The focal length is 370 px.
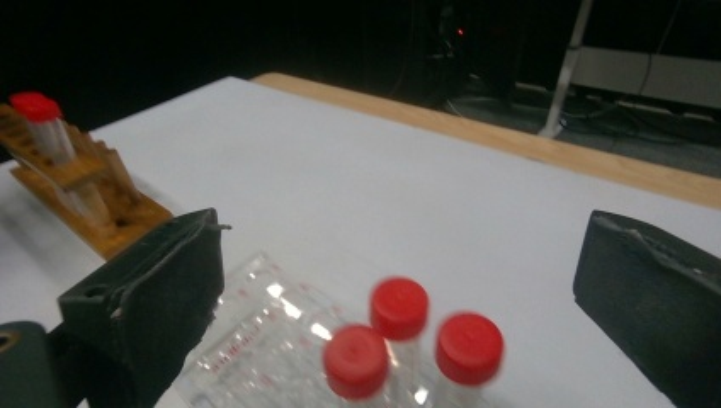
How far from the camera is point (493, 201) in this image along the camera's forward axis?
1.202 ft

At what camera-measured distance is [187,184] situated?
0.419 metres

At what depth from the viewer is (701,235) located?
31.5cm

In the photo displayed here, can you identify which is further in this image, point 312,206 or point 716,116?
point 716,116

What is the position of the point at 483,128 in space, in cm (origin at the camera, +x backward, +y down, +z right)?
(-52.6, -10.7, 17.6)

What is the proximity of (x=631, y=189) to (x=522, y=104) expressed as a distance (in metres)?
1.754

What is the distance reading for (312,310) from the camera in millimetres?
196

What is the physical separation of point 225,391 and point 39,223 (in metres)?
0.347

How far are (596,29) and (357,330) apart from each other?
1.934 meters

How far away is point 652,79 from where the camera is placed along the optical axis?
1.380 metres

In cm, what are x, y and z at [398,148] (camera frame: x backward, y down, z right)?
(-45.7, -6.8, 4.8)

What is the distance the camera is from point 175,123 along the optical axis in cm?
54.9

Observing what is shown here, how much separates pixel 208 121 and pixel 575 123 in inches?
68.69

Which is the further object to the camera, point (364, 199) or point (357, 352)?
point (364, 199)

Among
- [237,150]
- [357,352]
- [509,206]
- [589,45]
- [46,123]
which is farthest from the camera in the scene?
[589,45]

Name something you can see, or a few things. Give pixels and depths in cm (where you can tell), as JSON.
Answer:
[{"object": "wooden rack", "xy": [92, 194], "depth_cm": 30.4}, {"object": "clear rack", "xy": [257, 340]}]

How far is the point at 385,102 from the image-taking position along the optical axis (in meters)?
0.608

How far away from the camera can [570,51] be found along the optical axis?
56.81 inches
